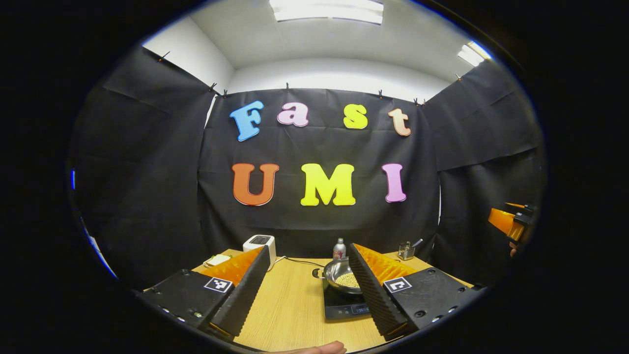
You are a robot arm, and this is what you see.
Q: Estimate how far from the lens point [283, 158] is.
Options: 40.3 inches | 18.7 inches
A: 40.3 inches
Q: What's the distance to point [288, 282] from the camera position?
Options: 12.3 inches | 33.6 inches | 20.3 inches
A: 20.3 inches
Q: Say which is more distant from the camera: point [357, 204] or point [293, 297].
Options: point [357, 204] | point [293, 297]
A: point [357, 204]
Q: How far is point [303, 258] from where the picture was taken?
Options: 60.2 inches | 15.5 inches | 30.6 inches
A: 30.6 inches
Q: Depth estimate for point [331, 87], please.
Options: 99.7 inches | 55.8 inches | 178.3 inches | 31.2 inches
A: 55.8 inches
Q: Camera distance of point [391, 147]?
Options: 87.9 inches | 402.5 inches | 41.0 inches | 188.1 inches
A: 41.0 inches
